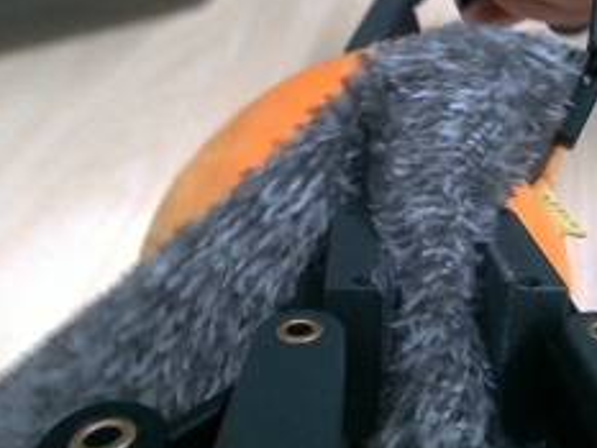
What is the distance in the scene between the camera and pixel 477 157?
0.297 feet

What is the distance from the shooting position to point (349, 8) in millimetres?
349

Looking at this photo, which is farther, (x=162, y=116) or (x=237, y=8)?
(x=237, y=8)

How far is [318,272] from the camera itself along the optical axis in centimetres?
9.3

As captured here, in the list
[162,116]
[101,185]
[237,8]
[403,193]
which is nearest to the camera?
[403,193]

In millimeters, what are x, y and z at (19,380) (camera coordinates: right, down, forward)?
(-42, 24, 91)

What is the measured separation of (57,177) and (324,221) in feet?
0.612

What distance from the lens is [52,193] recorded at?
24.3cm

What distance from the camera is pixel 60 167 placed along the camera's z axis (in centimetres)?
25.2

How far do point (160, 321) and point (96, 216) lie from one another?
0.159 m

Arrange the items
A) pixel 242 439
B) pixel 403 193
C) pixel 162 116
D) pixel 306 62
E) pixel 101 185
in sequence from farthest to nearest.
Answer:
pixel 306 62
pixel 162 116
pixel 101 185
pixel 403 193
pixel 242 439

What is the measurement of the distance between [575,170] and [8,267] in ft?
0.849

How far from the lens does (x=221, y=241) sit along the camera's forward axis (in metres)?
0.093

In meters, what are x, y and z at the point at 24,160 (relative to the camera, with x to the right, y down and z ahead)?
(-0.116, -0.028, 0.254)

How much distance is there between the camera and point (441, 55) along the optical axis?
10.4cm

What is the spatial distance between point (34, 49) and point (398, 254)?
28.0 cm

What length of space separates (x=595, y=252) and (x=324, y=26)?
0.203 meters

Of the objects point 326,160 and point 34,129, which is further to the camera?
point 34,129

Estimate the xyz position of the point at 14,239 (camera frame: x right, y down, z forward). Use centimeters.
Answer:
(-10.8, 0.6, 22.8)

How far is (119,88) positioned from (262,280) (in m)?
0.226

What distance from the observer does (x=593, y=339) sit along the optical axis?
0.216 ft

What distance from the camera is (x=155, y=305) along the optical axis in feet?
0.300
